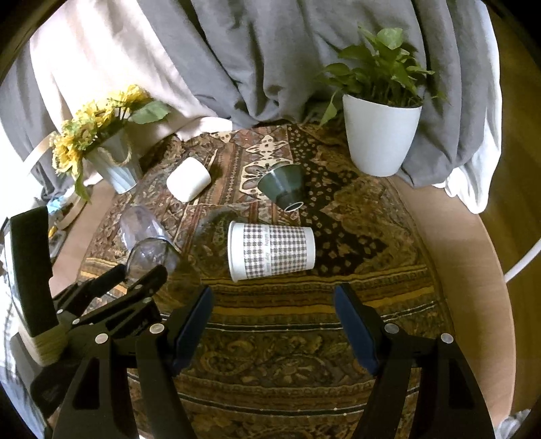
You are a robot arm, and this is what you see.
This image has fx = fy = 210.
Prompt: depth of point [400, 378]
Response: About 4.5 centimetres.

Prompt: depth of point [373, 211]
Response: About 28.7 centimetres.

Prompt: depth of point [262, 103]
Response: About 40.0 centimetres.

Prompt: depth of point [382, 273]
Response: About 22.8 centimetres.

Prompt: depth of point [321, 187]
Response: About 33.4 centimetres.

